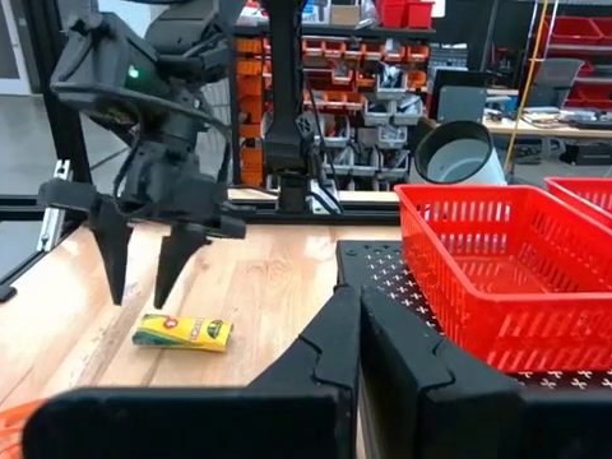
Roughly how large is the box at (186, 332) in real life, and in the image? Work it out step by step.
Physical span ~ 9.6 cm
Opposite edges: (136, 328), (229, 336)
Span in the image = sqrt((229 - 136)**2 + (336 - 328)**2) = 93 px
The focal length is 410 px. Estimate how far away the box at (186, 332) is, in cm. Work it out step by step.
Depth = focal length * physical span / span in the image = 410 * 9.6 / 93 = 42.3 cm
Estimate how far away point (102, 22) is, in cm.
30.0
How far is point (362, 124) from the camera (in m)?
2.253
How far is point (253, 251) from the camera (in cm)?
62.1
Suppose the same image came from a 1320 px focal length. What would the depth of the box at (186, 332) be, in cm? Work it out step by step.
Depth = focal length * physical span / span in the image = 1320 * 9.6 / 93 = 136.3 cm
